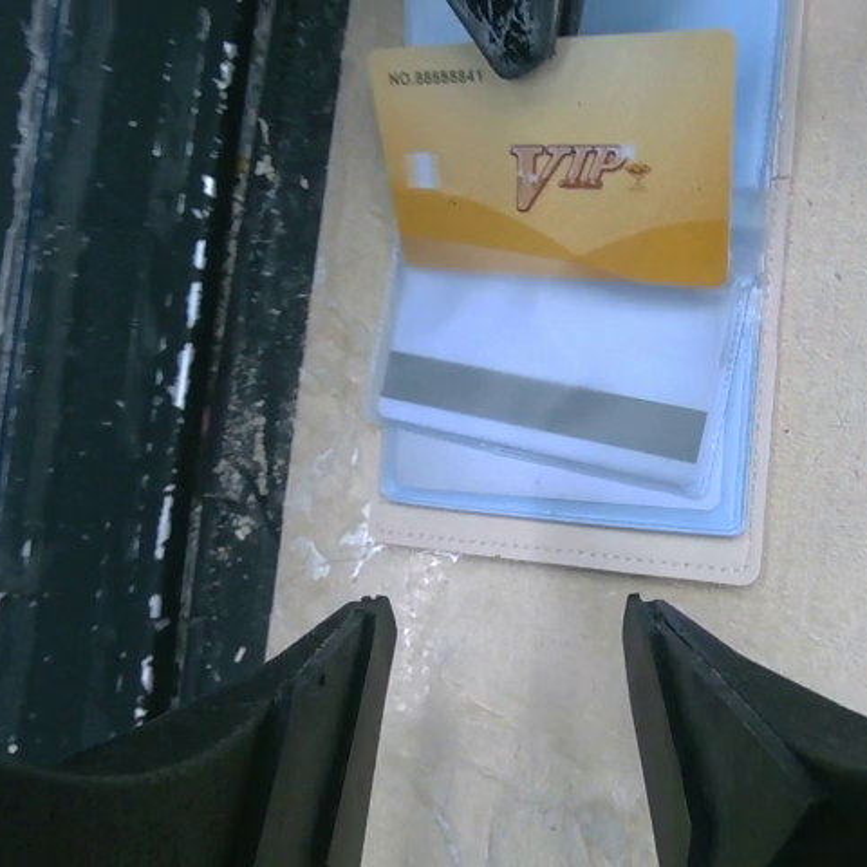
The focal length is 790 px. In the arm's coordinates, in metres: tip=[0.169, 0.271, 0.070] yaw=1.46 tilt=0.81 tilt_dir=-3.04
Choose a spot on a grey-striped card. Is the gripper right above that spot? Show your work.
Grey-striped card: at (542, 407)
Where the gripper would land: (557, 539)
Gap right in the picture ≈ -0.004 m
Gap up in the picture ≈ 0.034 m
Picture right, in the arm's axes = (cos(yaw), sin(yaw)) = (cos(1.46), sin(1.46)) = (0.111, 0.994)
Picture up, in the arm's axes = (-sin(yaw), cos(yaw)) = (-0.994, 0.111)
Move = gap right · picture right + gap up · picture up = -0.004 · (0.111, 0.994) + 0.034 · (-0.994, 0.111) = (-0.034, 0.000) m
Goal = tip + move = (0.169, 0.271) + (-0.034, 0.000) = (0.135, 0.271) m
Distance to move = √((-0.034)² + 0.000²) = 0.034 m
Lined up (within 0.02 m)? 0.034 ≥ 0.02, so no
